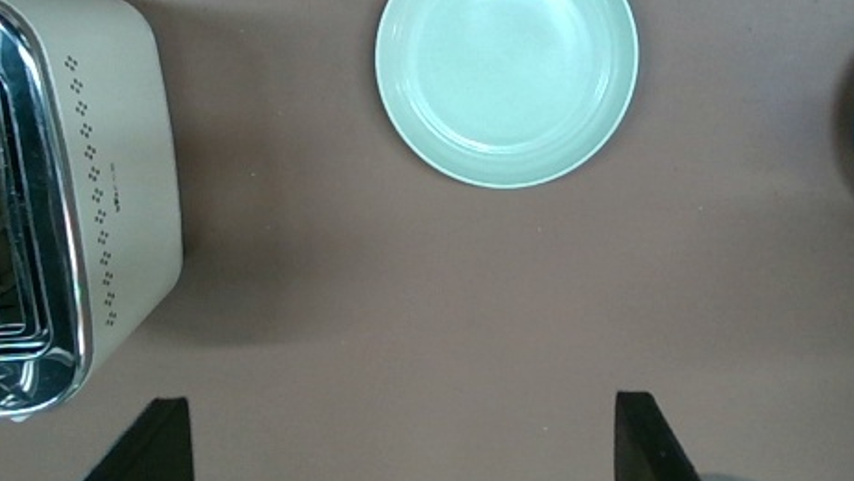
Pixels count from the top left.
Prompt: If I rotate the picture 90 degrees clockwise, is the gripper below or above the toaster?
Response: below

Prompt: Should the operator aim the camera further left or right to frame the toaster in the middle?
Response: left

